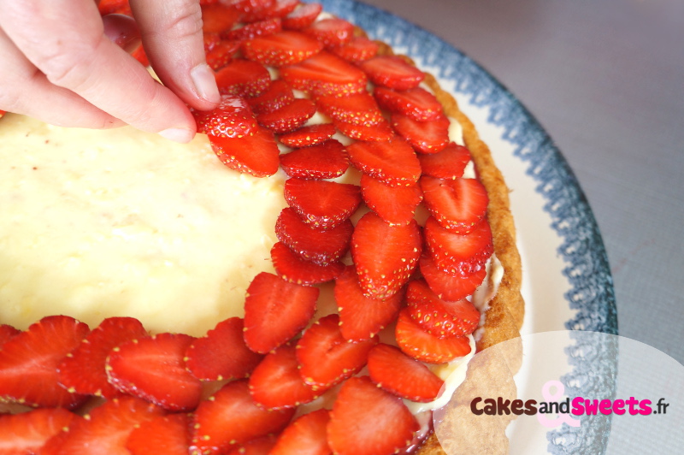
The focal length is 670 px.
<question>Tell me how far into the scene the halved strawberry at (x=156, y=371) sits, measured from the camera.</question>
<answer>Around 20.8 cm.</answer>
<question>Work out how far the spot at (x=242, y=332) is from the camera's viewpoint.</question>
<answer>Around 21.8 cm.</answer>
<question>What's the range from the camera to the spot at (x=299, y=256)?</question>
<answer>Around 23.2 cm.</answer>
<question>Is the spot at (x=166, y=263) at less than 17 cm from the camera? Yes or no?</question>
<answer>No.</answer>
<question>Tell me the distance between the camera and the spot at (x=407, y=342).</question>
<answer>Around 21.8 cm.</answer>
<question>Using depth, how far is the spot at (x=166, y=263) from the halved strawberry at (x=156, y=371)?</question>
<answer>Around 4.3 cm.</answer>
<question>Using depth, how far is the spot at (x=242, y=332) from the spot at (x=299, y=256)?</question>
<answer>Around 3.3 cm.</answer>
